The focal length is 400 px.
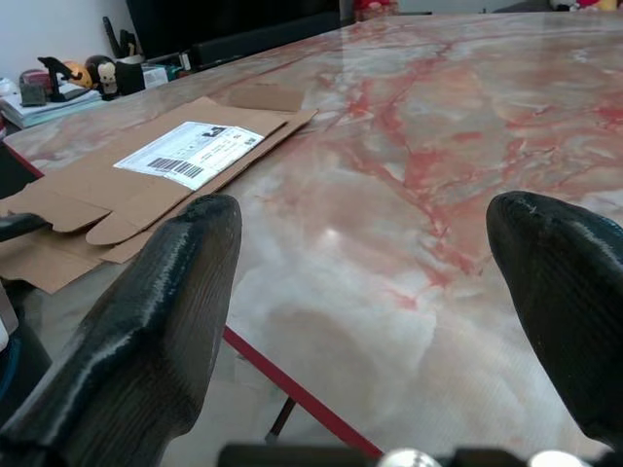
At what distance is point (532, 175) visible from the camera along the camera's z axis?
0.849 ft

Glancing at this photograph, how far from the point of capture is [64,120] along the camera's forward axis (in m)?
0.548

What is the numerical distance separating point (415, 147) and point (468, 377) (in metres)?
0.209

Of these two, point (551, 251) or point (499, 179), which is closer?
point (551, 251)

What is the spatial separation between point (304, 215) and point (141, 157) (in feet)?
0.581

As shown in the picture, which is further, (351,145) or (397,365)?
(351,145)

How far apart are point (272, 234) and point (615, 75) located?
1.335 ft

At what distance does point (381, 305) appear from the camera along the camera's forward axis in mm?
182

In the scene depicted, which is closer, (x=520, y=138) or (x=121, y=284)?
(x=121, y=284)

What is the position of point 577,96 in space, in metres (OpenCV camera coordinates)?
(0.251, -0.125, 0.365)

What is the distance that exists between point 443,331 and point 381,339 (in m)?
0.027

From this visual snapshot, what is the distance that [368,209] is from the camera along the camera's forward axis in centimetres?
25.0

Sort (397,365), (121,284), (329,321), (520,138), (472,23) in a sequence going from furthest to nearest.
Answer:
(472,23), (520,138), (329,321), (397,365), (121,284)

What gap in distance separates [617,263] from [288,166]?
10.65 inches

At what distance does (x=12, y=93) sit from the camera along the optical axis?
1185mm

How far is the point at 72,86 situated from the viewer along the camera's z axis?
1.119m

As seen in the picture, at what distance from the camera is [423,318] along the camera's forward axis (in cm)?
17.3

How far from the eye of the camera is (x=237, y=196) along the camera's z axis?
289mm

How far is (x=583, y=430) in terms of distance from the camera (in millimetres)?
70

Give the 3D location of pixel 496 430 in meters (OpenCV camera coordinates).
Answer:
(0.062, 0.067, 0.130)

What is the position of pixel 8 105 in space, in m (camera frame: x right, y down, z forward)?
(-0.840, -0.346, 1.085)

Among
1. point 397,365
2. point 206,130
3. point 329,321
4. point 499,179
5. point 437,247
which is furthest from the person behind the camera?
point 206,130

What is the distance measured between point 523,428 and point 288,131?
30.3 centimetres
